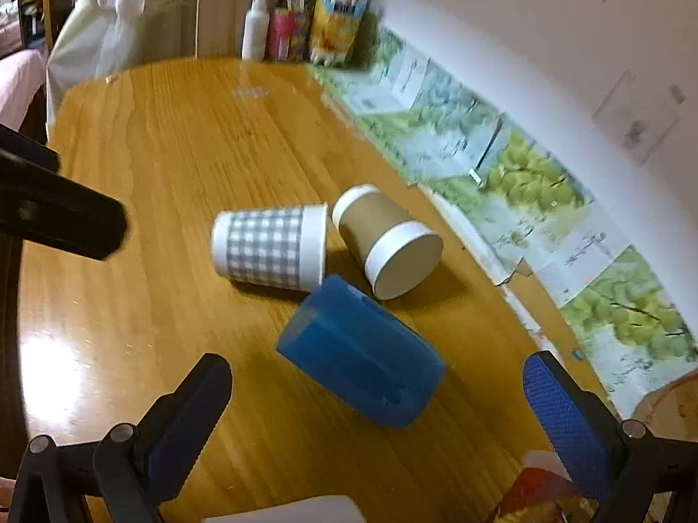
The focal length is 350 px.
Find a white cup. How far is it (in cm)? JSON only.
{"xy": [276, 249], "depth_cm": 24.4}
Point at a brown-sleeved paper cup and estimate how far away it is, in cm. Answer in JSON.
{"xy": [396, 251], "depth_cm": 25.2}
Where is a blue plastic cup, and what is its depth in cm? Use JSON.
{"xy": [339, 338], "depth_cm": 21.2}
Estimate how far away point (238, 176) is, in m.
0.344
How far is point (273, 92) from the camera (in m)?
0.466
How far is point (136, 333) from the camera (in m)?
0.219
